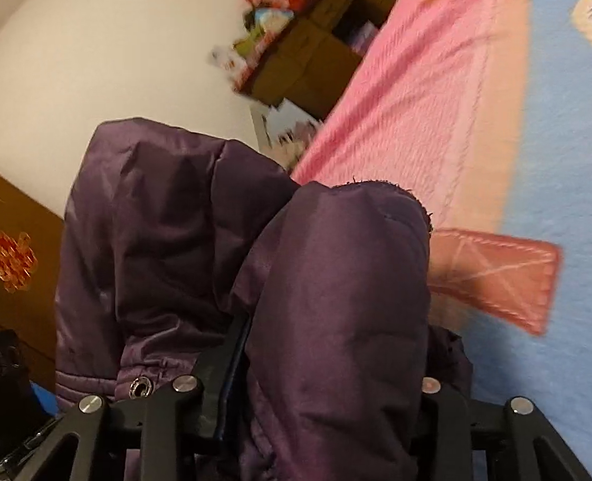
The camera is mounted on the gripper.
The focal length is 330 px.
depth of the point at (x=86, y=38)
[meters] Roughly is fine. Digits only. 1.32
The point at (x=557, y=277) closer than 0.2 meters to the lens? yes
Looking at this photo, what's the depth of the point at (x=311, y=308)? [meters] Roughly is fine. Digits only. 0.08
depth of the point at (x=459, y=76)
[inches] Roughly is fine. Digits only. 10
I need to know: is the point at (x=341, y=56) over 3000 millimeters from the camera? no
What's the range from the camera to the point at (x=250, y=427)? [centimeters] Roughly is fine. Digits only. 8
